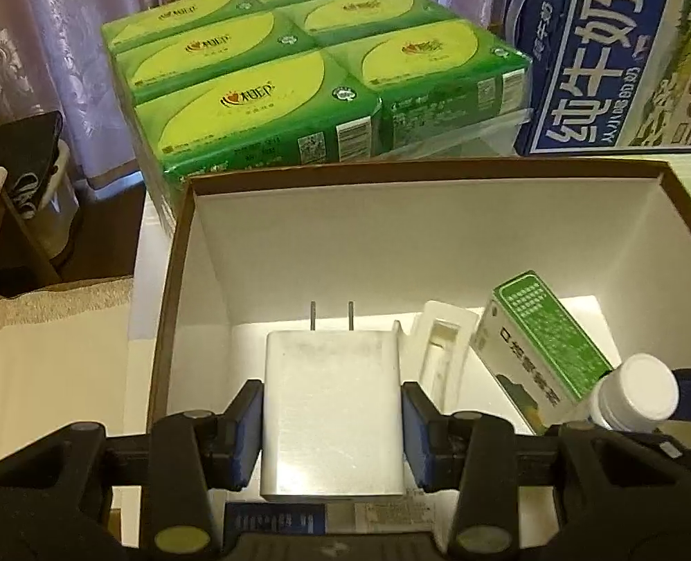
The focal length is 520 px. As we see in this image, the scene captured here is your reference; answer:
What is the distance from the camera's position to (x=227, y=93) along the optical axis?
29.2 centimetres

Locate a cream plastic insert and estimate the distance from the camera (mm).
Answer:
(440,343), 283 mm

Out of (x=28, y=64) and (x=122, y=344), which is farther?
(x=28, y=64)

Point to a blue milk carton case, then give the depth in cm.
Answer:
(644,34), 31.3 cm

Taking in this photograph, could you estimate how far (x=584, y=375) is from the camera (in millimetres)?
224

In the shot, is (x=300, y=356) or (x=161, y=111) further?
(x=161, y=111)

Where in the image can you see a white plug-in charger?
[331, 416]

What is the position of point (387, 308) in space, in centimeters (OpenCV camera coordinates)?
(2.4, 1.6, 30.2)

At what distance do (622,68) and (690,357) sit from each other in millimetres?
241

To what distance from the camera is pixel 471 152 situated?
13.36 inches

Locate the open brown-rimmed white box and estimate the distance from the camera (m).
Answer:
(416,172), 0.228 m

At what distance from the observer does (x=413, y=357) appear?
0.278 metres

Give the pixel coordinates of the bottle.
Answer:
[633,391]

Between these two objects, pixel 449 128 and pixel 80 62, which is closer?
pixel 449 128

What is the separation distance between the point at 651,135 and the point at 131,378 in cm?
46.3

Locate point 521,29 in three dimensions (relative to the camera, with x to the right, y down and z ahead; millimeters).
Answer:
(138, -195, 353)

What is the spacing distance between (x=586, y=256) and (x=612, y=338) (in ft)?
0.205

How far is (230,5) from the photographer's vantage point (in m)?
0.379

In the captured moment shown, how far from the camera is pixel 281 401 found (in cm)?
13.1

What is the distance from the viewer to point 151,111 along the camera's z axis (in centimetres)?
28.2

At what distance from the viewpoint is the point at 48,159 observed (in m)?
1.107

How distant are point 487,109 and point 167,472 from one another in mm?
323

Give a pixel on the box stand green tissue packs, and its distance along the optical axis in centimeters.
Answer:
(305,69), 30.8 centimeters
